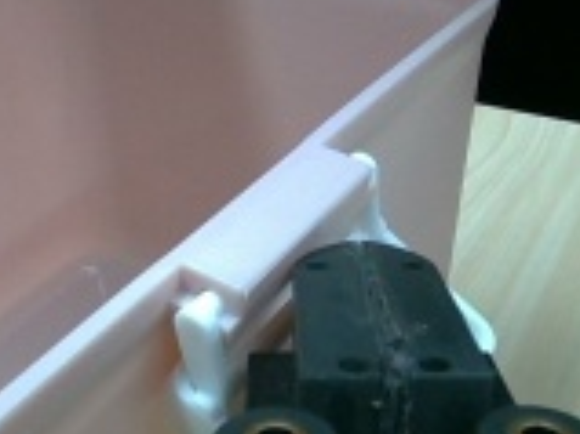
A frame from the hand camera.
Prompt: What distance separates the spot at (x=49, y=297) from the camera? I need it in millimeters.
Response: 281 millimeters

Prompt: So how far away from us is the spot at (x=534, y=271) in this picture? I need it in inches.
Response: 11.4 inches

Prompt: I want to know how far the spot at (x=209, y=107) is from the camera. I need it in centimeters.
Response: 24.5 centimeters

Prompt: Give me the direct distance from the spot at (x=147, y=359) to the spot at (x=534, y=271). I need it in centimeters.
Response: 23.1 centimeters

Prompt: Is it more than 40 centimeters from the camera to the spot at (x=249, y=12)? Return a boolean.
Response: False

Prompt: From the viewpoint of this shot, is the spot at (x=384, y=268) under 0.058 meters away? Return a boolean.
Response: False

